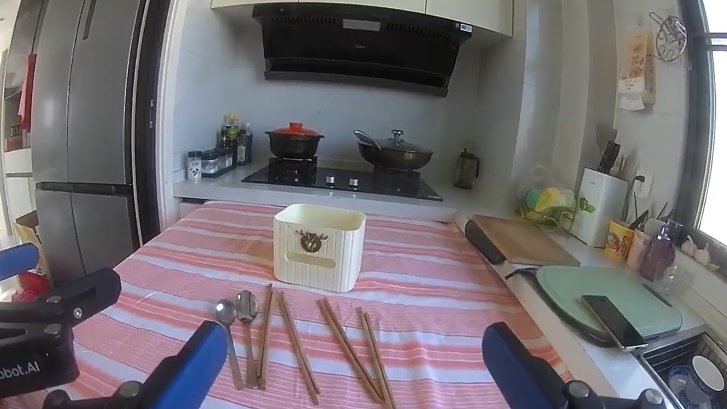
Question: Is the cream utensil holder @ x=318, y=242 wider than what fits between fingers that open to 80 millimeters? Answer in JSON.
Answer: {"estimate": true}

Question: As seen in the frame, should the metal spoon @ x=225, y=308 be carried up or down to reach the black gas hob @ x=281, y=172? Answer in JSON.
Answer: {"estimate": "up"}

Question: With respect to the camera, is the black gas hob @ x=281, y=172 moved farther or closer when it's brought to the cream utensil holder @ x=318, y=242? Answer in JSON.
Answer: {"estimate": "closer"}

